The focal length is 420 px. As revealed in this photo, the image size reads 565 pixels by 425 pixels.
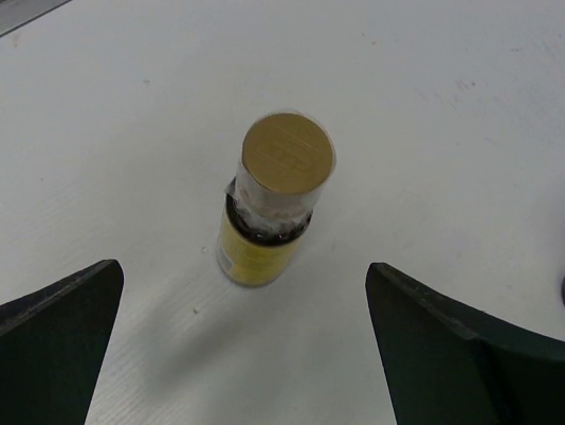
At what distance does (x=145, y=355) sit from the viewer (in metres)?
0.238

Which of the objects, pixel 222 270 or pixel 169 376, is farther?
pixel 222 270

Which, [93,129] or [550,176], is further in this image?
[550,176]

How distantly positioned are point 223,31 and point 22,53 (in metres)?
0.146

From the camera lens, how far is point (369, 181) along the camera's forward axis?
294 millimetres

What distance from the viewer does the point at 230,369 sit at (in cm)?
24.3

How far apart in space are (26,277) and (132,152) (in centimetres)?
10.3

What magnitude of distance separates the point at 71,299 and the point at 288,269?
0.558 feet

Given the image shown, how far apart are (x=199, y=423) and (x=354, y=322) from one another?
4.39 inches

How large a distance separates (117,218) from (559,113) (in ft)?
1.118

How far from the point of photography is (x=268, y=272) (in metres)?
0.222

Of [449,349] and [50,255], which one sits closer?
[449,349]

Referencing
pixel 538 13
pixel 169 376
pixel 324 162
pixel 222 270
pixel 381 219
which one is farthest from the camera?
pixel 538 13

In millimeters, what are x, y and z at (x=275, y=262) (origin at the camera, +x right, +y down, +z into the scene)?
(-3, 24, 199)

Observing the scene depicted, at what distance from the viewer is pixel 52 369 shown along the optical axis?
9.8 cm

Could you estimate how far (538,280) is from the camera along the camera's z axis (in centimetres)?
29.0

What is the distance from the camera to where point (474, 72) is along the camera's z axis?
33.6cm

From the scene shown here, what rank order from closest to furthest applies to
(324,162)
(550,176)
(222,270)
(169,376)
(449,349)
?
(449,349)
(324,162)
(169,376)
(222,270)
(550,176)

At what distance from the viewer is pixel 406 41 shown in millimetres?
336

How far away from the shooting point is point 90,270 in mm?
129

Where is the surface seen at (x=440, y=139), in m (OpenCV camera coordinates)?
(0.117, -0.054, 0.313)

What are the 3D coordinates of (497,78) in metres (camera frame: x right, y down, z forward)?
(0.170, -0.105, 0.337)

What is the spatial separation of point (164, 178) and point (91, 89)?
0.086m
